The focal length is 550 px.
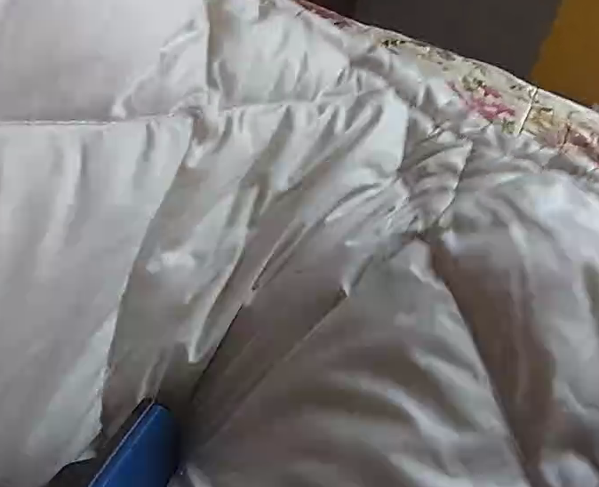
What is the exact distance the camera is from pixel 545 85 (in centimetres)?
95.6

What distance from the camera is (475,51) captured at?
985mm

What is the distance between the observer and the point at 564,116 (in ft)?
1.340

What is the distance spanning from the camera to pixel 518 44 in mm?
949

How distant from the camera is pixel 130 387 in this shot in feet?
0.378

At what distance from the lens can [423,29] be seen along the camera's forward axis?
1.008m

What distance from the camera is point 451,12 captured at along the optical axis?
0.978 metres

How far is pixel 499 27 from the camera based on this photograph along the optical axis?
95.4cm

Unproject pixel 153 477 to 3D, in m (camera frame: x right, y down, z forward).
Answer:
(-0.031, 0.047, 0.102)

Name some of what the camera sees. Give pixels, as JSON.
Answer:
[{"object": "coat", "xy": [242, 234]}]
